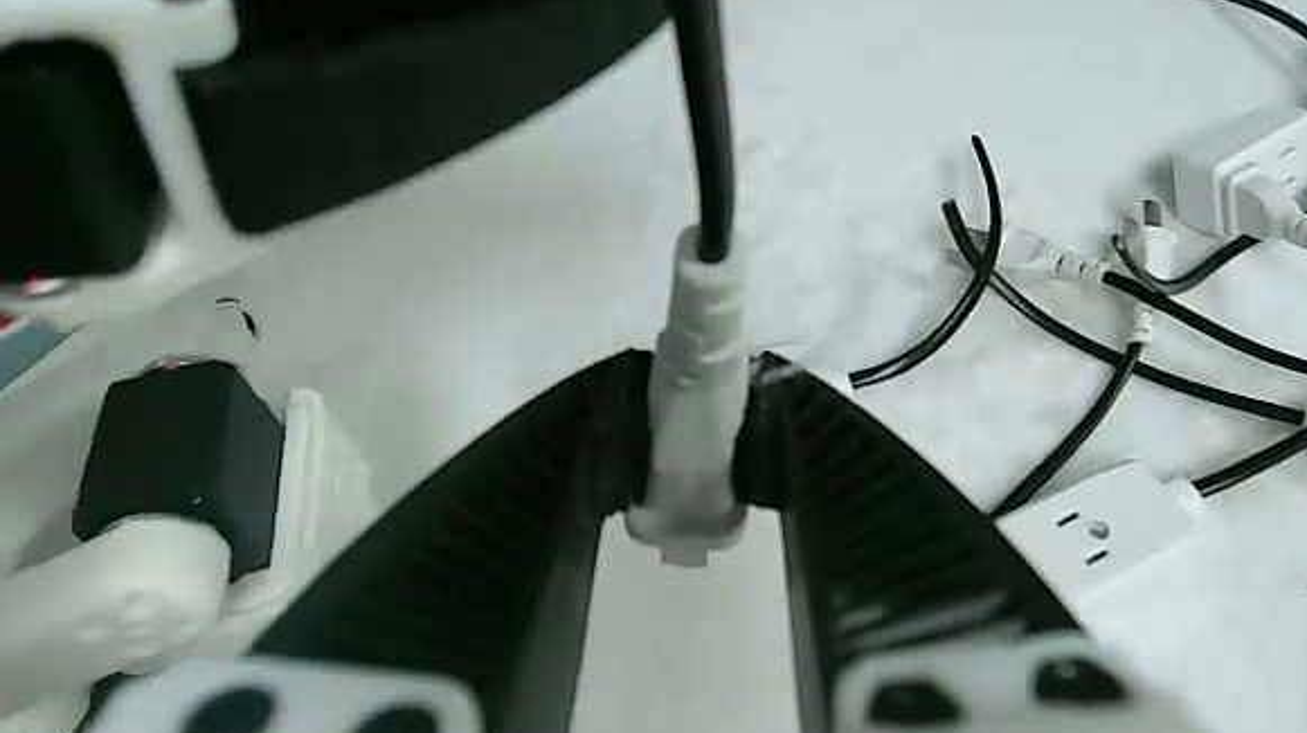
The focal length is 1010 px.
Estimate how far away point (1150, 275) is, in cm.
32.6
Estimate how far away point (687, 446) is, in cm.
12.1
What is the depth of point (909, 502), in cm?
10.0
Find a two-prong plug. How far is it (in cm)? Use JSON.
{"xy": [696, 329], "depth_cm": 11.3}
